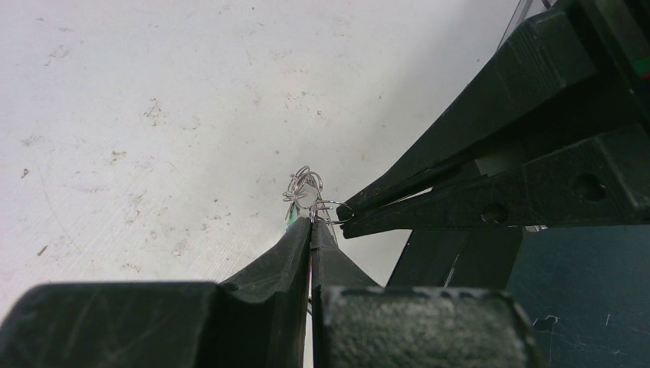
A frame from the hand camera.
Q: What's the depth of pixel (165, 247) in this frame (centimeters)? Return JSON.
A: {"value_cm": 36.6}
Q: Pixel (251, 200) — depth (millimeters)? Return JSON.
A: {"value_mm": 393}
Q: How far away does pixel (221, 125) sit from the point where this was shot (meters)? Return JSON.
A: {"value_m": 0.414}
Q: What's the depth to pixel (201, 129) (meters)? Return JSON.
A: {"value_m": 0.408}
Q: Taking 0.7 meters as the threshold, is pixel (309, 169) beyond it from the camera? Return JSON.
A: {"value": false}
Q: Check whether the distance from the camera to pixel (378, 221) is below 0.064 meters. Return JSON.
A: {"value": false}
